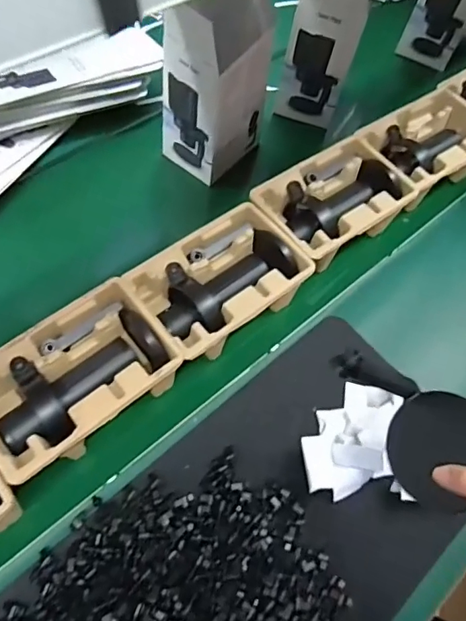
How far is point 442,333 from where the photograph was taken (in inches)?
31.77

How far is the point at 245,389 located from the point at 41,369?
0.879ft

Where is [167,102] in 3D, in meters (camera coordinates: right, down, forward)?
(-0.106, -0.339, 0.771)

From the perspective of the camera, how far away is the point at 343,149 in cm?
76.6

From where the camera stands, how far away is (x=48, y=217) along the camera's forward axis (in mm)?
832

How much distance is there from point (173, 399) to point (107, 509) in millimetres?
164

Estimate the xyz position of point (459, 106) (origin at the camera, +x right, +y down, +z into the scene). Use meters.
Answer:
(0.395, -0.356, 0.838)

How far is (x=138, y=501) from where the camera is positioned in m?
0.585

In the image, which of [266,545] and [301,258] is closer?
[266,545]

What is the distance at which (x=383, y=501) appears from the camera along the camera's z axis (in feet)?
1.985

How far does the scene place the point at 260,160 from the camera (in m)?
1.007

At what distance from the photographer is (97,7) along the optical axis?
13.7 cm

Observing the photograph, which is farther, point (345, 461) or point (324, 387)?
point (324, 387)

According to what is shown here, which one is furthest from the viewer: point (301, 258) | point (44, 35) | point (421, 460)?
point (301, 258)

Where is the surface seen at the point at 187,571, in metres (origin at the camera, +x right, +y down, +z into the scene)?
(-0.050, 0.281, 0.540)

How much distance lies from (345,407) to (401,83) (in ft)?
2.853

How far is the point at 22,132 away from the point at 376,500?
79.3cm

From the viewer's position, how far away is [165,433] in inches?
26.45

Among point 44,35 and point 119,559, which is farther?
point 119,559

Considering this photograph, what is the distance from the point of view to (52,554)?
1.822 ft

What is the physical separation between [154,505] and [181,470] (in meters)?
0.058

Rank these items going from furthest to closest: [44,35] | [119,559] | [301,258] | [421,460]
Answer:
[301,258]
[119,559]
[421,460]
[44,35]

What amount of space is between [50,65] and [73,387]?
0.595 meters
